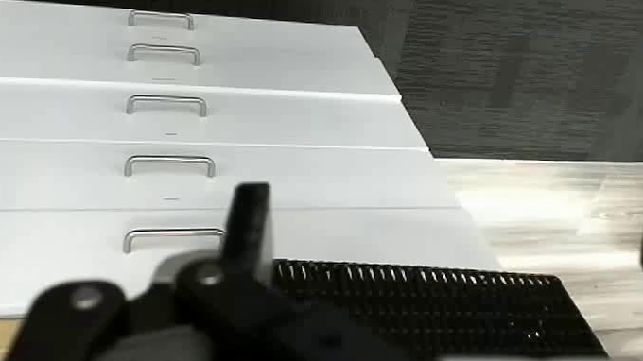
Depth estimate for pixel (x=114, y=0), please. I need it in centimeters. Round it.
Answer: 136 centimeters
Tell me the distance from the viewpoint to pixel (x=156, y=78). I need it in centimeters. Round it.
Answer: 108 centimeters
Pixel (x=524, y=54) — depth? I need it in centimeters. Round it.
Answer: 164 centimeters
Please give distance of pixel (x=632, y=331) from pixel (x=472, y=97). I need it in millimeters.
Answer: 811 millimeters
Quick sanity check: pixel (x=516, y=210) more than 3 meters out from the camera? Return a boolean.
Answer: False
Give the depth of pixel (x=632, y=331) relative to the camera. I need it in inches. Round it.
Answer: 75 inches
